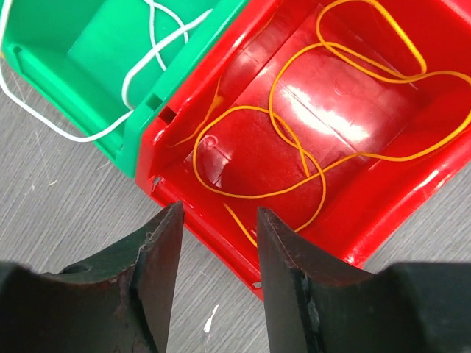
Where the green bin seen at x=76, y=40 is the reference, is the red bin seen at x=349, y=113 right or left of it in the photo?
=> right
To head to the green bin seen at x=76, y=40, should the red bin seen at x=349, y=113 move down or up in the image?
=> up
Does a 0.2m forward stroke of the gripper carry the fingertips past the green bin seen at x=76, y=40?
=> yes
